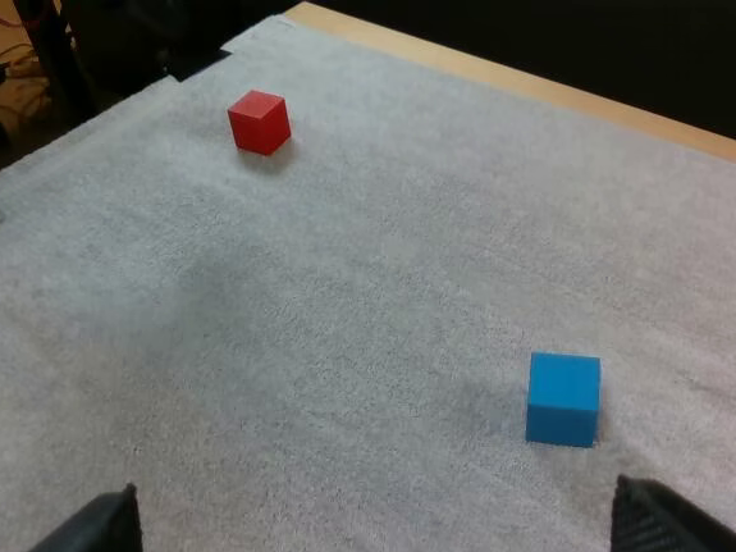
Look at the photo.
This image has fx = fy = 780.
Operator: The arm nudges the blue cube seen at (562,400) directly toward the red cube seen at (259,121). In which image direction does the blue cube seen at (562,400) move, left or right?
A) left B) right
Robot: A
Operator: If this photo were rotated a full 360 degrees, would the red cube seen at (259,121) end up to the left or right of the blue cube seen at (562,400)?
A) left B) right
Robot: A
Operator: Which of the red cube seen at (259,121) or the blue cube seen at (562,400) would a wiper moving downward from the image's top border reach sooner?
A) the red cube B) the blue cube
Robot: A
